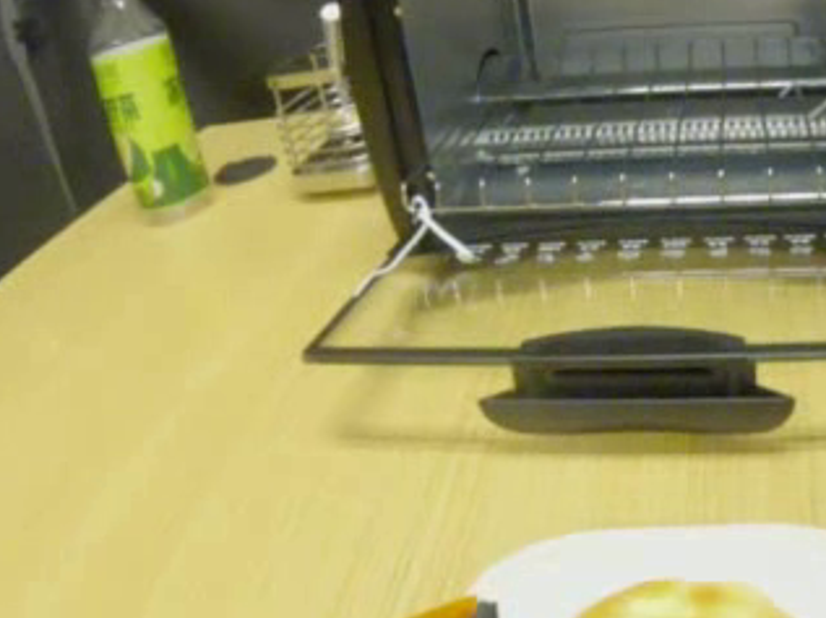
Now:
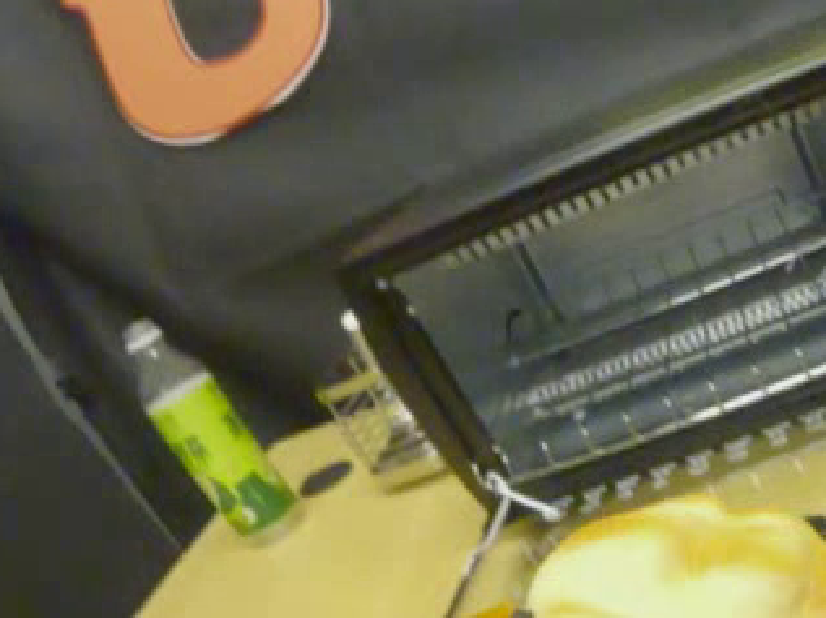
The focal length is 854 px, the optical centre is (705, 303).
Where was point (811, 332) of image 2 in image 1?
[785, 161]
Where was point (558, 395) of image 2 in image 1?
[510, 144]
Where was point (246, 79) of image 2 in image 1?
out of view
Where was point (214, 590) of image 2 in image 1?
[95, 262]
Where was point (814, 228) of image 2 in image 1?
[818, 68]
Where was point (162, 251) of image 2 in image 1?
out of view
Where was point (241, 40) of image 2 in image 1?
out of view
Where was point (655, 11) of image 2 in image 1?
out of view
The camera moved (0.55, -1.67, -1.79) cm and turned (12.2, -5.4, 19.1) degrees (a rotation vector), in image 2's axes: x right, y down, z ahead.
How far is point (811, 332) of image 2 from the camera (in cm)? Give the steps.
Match in image 1: (785, 161)
Lens distortion: too large to triangulate
Estimated depth ~ 45.7 cm
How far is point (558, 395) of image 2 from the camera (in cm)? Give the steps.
Match in image 1: (510, 144)
Lens distortion: too large to triangulate
Estimated depth ~ 48.7 cm
